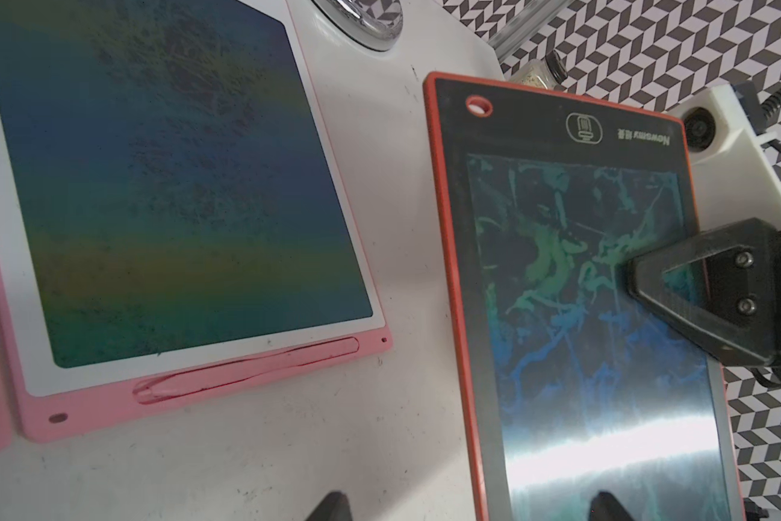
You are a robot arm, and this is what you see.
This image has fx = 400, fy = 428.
From the end effector fingertips to the red-framed writing tablet it is 99 mm.
